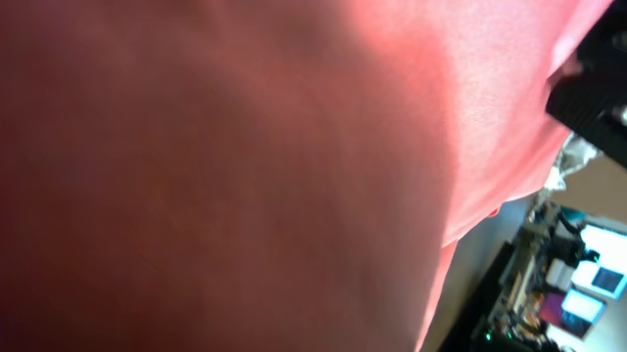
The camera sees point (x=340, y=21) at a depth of 78 millimeters.
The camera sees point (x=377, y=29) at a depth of 85 millimeters.
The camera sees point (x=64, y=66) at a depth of 51 millimeters.
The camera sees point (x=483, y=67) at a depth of 98 millimeters.
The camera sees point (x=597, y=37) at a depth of 122 millimeters.
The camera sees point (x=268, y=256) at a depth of 70 millimeters.
